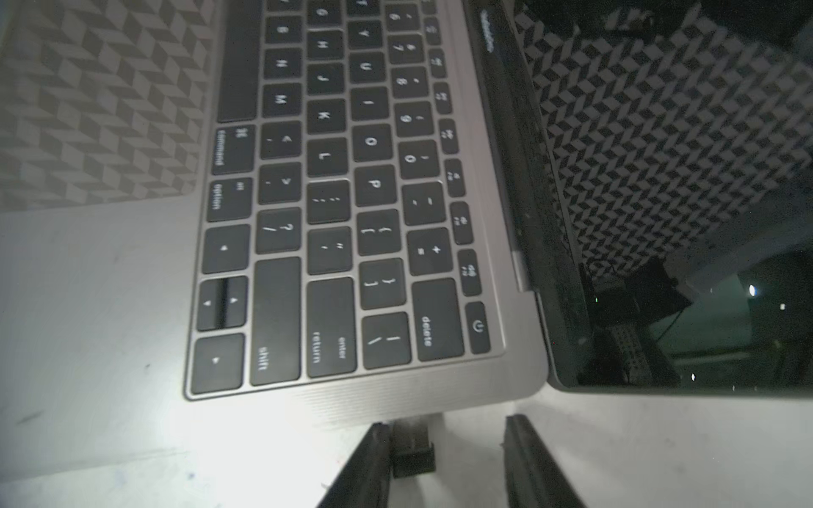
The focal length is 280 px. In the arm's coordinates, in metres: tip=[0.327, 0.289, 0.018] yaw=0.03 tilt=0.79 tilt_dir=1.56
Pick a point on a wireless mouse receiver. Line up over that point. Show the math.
Wireless mouse receiver: pixel (412, 458)
Going straight down, the gripper lands at: (418, 422)
Offset right in the picture ≈ -0.002 m
Offset up in the picture ≈ -0.010 m
Picture right, in the arm's axes = (cos(yaw), sin(yaw)) = (cos(0.03), sin(0.03)) = (1.000, 0.030)
Picture up, in the arm's axes = (-sin(yaw), cos(yaw)) = (-0.030, 1.000)
Move = offset right · picture right + offset up · picture up = -0.002 · (1.000, 0.030) + (-0.010) · (-0.030, 1.000) = (-0.002, -0.010) m
Goal = tip + move = (0.327, 0.289) + (-0.002, -0.010) = (0.325, 0.279) m
Distance to move = √((-0.002)² + (-0.010)²) = 0.010 m
Lined up before moving (within 0.02 m)? 0.010 < 0.02, so yes
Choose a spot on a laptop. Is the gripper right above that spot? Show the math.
Laptop: pixel (109, 264)
Going straight down, the gripper lands at: (418, 422)
Offset right in the picture ≈ -0.111 m
Offset up in the picture ≈ 0.048 m
Picture right, in the arm's axes = (cos(yaw), sin(yaw)) = (cos(0.03), sin(0.03)) = (1.000, 0.030)
Picture up, in the arm's axes = (-sin(yaw), cos(yaw)) = (-0.030, 1.000)
Move = offset right · picture right + offset up · picture up = -0.111 · (1.000, 0.030) + 0.048 · (-0.030, 1.000) = (-0.112, 0.045) m
Goal = tip + move = (0.327, 0.289) + (-0.112, 0.045) = (0.215, 0.334) m
Distance to move = √((-0.112)² + 0.045²) = 0.121 m
Lined up (within 0.02 m)? 0.121 ≥ 0.02, so no
